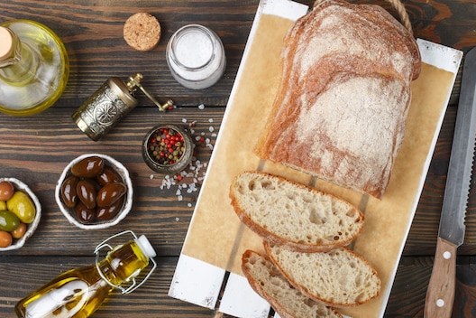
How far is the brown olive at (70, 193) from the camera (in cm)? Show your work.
Opposite edges: (69, 175), (69, 208)
Real size ≈ 3.2 cm
Size in pixels = 208 - 175 = 33 px
Focal length ≈ 760 px
Distance from the camera = focal length * real size / size in pixels = 760 * 3.2 / 33 = 73.7 cm
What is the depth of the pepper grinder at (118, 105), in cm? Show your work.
Opposite edges: (86, 136), (171, 100)
Real size ≈ 9.2 cm
Size in pixels = sqrt((171 - 86)^2 + (136 - 100)^2) = 92 px
Distance from the camera = focal length * real size / size in pixels = 760 * 9.2 / 92 = 76.0 cm
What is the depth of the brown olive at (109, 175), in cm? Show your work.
Opposite edges: (96, 178), (121, 178)
Real size ≈ 2.5 cm
Size in pixels = 121 - 96 = 25 px
Distance from the camera = focal length * real size / size in pixels = 760 * 2.5 / 25 = 76.0 cm
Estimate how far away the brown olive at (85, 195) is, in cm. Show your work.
Opposite edges: (82, 179), (92, 208)
Real size ≈ 3.1 cm
Size in pixels = sqrt((92 - 82)^2 + (208 - 179)^2) = 31 px
Distance from the camera = focal length * real size / size in pixels = 760 * 3.1 / 31 = 76.0 cm
